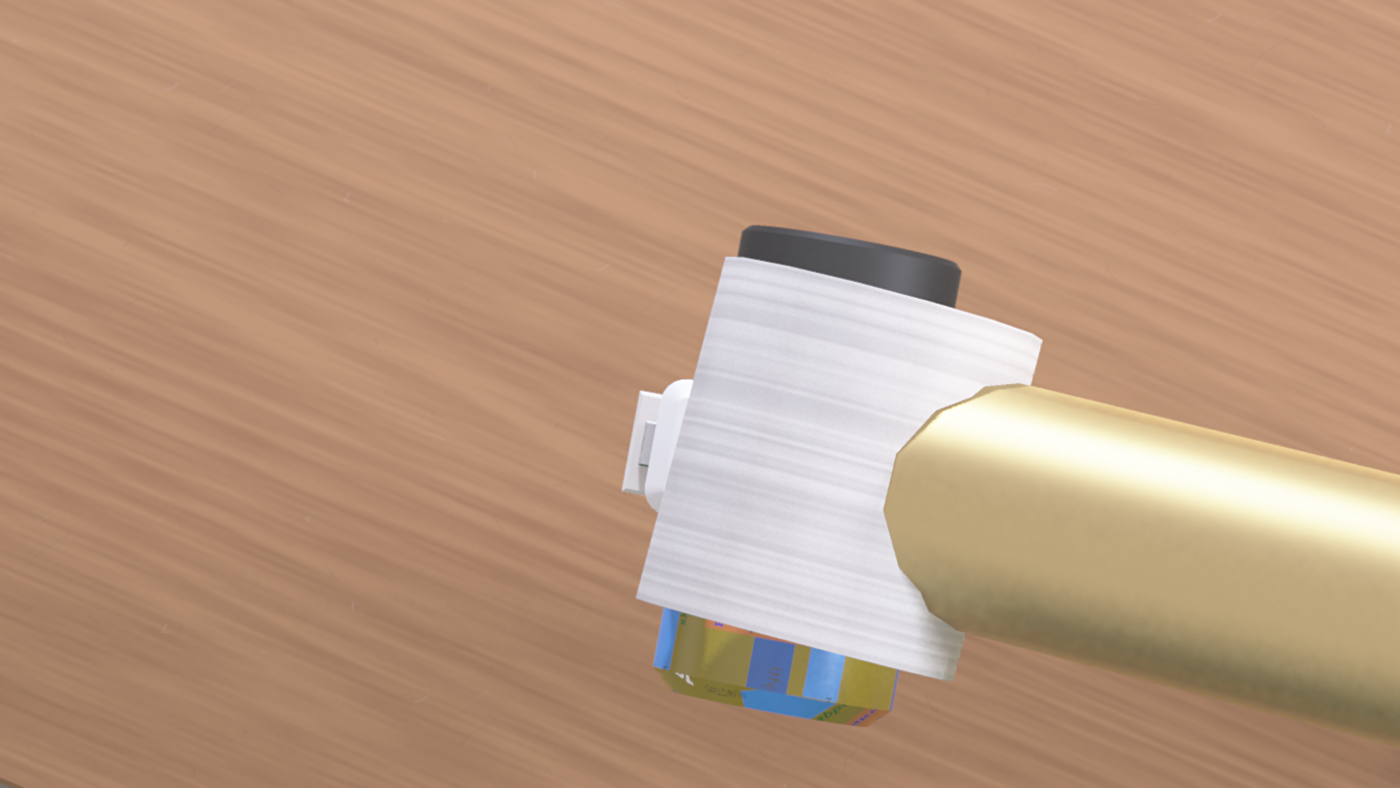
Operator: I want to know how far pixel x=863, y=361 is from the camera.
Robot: Approx. 126 cm.
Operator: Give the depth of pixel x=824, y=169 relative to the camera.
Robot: Approx. 180 cm.
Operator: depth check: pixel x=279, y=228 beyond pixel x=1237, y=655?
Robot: Yes.
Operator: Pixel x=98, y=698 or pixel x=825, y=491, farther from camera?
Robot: Pixel x=98, y=698.
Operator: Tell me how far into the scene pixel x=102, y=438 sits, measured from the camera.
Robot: Approx. 180 cm.
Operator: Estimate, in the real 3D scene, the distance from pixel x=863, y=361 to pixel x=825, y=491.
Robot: Approx. 3 cm.
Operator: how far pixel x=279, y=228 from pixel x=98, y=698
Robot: Approx. 17 cm.
